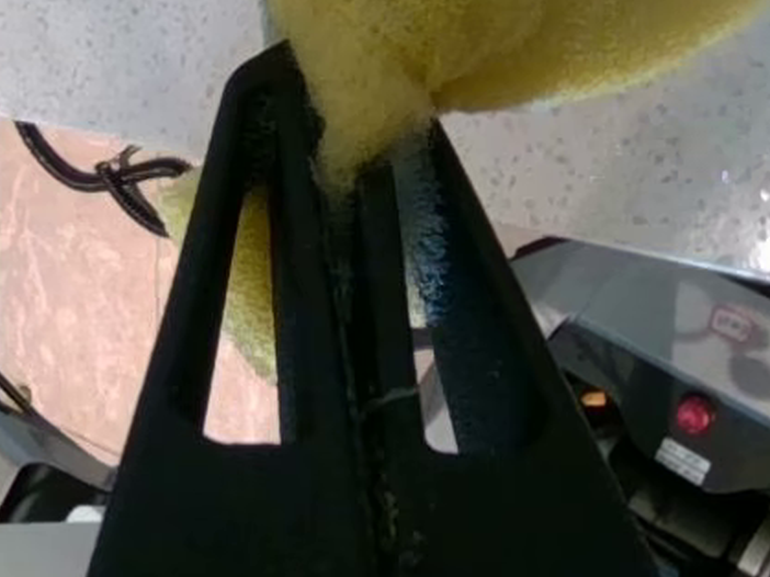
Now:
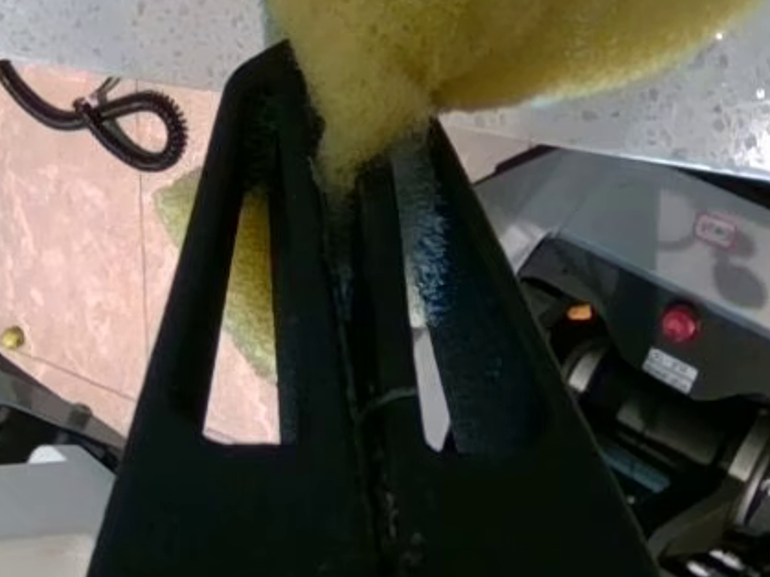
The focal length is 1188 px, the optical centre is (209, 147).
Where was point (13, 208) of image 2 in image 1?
[28, 266]
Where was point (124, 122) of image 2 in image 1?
[144, 186]
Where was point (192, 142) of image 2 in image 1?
hidden
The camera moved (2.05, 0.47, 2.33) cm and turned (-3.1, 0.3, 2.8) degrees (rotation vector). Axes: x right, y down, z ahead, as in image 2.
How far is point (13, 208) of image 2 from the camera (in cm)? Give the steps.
Same point in image 1: (28, 266)
Lens distortion: small
Without the rotation = (28, 266) rotated by (3.1, -0.3, -2.8) degrees = (27, 210)
Parallax in x = 27 - 13 = 14 px
Pixels from centre = 27 - 209 = -182 px
Depth = (focal length * move right - pixels from centre * move ahead) / parallax = (1188 * 2.05 - (-182) * 2.33) / 14 = (2435.4 - (-424.06)) / 14 = 2859.46 / 14 = 204.2 cm
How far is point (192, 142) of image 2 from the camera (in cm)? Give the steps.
Same point in image 1: hidden, so can't triangulate
Depth by eye ≈ 167.7 cm
